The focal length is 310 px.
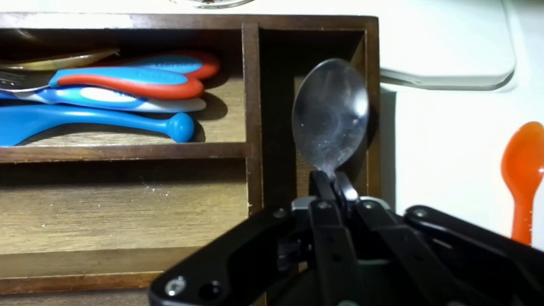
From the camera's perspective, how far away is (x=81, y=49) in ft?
0.631

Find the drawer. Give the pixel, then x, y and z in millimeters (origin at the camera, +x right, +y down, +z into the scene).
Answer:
(372,46), at (56, -62, 177)

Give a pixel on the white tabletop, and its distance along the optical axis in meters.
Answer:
[446,149], 0.236 meters

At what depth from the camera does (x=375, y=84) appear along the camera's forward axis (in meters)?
0.179

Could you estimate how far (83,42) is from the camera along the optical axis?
0.182 metres

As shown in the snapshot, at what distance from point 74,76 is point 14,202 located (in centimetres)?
9.6

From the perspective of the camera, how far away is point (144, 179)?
21.3 centimetres

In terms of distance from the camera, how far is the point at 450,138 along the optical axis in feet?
0.774

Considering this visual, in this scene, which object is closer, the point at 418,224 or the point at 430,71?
the point at 418,224

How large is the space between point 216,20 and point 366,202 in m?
0.123

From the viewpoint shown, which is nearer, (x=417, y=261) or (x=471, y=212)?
(x=417, y=261)

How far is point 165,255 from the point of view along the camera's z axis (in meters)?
0.199

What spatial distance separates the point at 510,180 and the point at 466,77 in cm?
8.7

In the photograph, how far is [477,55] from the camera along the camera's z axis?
25.8 cm

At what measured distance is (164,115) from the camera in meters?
0.205

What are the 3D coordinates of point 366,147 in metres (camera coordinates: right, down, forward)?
(0.053, -0.005, 0.181)

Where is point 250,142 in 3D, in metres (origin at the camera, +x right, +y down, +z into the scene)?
(-0.013, -0.007, 0.173)

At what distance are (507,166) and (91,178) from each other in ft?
0.985

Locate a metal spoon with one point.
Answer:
(331, 112)

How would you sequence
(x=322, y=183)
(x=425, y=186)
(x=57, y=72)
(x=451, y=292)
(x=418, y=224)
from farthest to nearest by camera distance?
(x=425, y=186) > (x=57, y=72) > (x=322, y=183) > (x=418, y=224) > (x=451, y=292)
